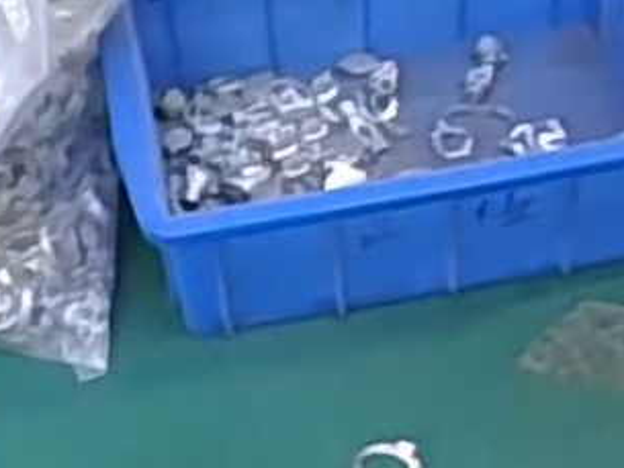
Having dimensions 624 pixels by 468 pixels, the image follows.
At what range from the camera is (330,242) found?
1.742 ft

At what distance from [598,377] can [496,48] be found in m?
0.19

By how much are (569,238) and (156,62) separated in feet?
0.71

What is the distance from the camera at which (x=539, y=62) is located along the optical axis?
65.4cm

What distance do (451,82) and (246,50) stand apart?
9.9 cm

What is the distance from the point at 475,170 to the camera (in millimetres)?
536

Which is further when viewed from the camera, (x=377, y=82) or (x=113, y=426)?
(x=377, y=82)

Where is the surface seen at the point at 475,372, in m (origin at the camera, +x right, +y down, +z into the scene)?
(0.064, 0.055, 0.543)

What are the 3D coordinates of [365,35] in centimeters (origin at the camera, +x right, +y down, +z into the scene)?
(2.6, -9.6, 66.6)

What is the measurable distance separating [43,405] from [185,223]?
3.80 inches

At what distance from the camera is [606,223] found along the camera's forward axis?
1.814ft

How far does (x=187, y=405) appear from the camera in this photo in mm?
531

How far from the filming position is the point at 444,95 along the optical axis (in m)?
0.65

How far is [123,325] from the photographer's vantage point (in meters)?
0.56

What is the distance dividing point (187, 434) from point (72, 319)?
0.241 ft

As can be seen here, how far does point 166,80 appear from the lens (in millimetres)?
655

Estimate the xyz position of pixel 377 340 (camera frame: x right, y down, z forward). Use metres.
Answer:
(0.026, 0.043, 0.560)

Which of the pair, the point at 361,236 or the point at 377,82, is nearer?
the point at 361,236

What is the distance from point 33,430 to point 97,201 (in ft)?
0.34

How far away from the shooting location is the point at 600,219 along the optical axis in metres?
0.55
